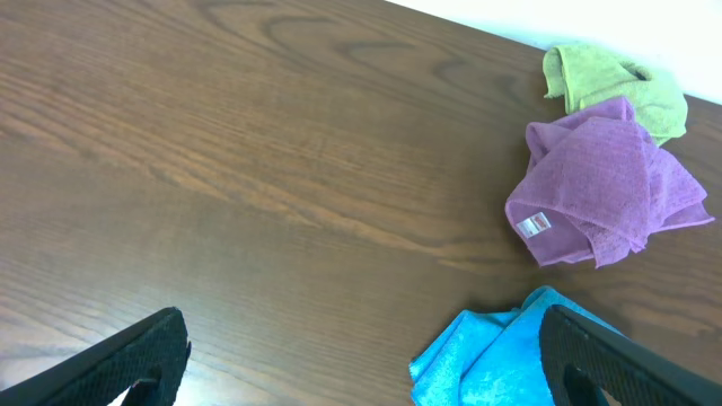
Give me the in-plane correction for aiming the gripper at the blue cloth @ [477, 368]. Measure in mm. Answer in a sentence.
To aim the arm at the blue cloth, jog it 114mm right and 219mm down.
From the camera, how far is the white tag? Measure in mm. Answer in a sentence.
In camera coordinates, the white tag has a depth of 422mm.
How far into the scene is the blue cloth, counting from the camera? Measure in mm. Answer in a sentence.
The camera sees the blue cloth at a depth of 349mm.
